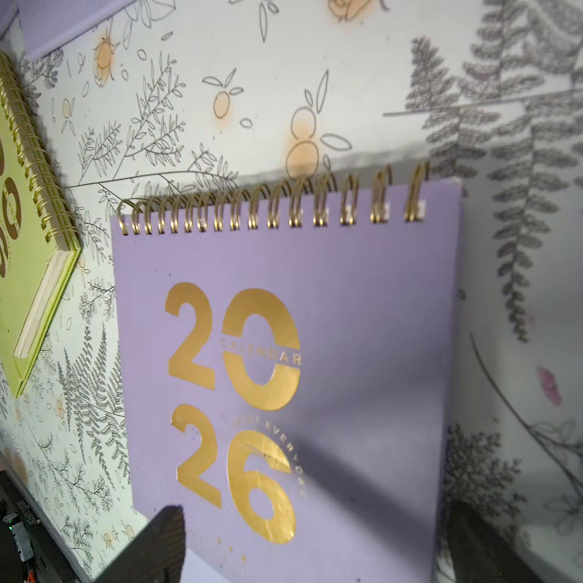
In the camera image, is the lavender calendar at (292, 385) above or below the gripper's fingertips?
Above.
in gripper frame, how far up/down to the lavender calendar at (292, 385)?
Up: 2 centimetres.
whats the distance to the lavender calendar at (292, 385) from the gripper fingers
4 centimetres.
